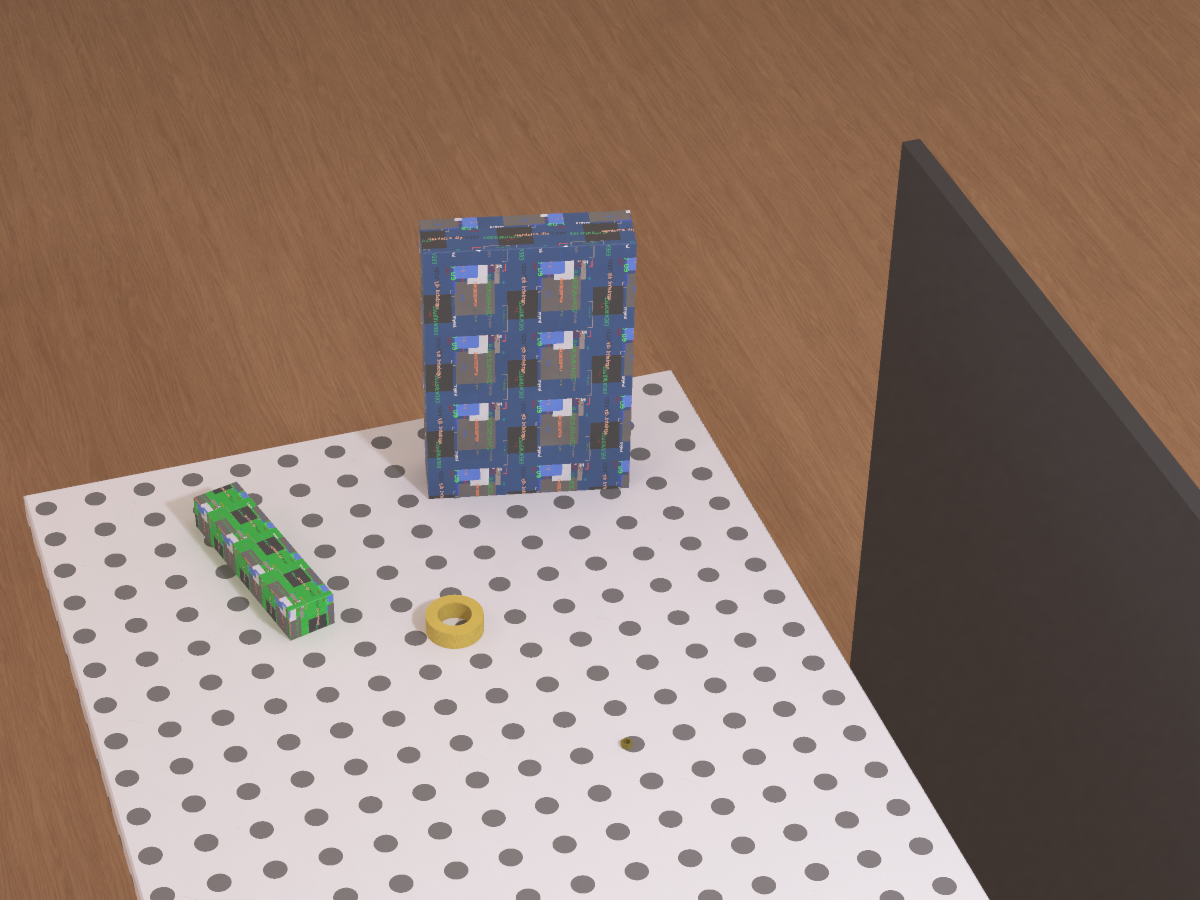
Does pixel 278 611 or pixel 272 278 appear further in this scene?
pixel 272 278

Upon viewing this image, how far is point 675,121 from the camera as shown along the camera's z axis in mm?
4551

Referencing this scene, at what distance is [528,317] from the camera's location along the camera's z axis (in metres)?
2.648

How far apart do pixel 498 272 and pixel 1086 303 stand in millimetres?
1765

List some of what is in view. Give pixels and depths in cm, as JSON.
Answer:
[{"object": "box", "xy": [527, 352], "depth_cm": 267.3}]

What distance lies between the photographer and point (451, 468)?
9.023ft

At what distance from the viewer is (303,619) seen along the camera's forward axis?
8.536 ft

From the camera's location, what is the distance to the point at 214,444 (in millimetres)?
3881

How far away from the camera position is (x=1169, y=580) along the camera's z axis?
8.179 feet

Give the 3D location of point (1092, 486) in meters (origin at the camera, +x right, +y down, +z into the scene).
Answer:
(0.453, 0.034, 2.606)

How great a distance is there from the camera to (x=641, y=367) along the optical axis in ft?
13.242

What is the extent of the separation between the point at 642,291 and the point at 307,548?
5.071ft

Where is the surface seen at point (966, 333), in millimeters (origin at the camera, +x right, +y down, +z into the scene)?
(364, -116, 2815)

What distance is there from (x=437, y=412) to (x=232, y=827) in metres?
0.483

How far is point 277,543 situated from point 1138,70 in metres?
2.474

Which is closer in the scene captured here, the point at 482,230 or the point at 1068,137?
the point at 482,230

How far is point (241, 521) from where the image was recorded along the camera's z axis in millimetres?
2683

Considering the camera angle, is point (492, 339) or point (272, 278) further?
point (272, 278)
